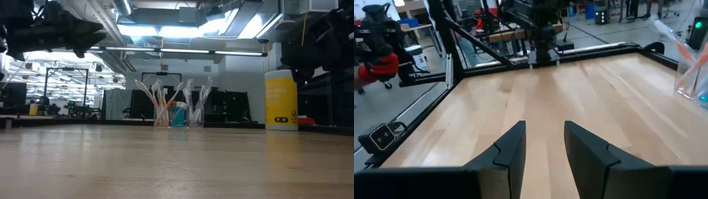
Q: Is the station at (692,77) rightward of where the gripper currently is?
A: Yes.
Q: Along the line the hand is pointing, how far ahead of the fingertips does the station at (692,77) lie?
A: About 27.0 cm.
